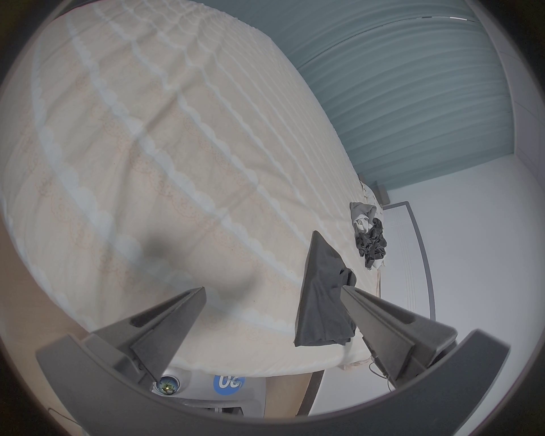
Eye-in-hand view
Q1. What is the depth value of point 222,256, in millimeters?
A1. 144 mm

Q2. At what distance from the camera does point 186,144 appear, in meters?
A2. 0.136 m

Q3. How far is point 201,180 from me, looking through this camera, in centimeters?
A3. 14.5 cm

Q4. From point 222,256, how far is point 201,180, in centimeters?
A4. 8.2 cm

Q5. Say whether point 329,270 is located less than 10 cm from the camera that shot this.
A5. no

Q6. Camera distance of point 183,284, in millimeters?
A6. 107 mm

